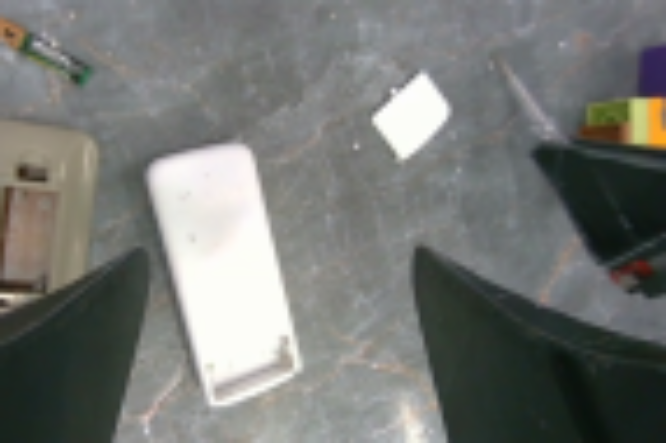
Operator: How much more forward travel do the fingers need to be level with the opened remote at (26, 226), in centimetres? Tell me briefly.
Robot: Close to 4 cm.
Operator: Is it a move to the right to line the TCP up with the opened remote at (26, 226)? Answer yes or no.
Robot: no
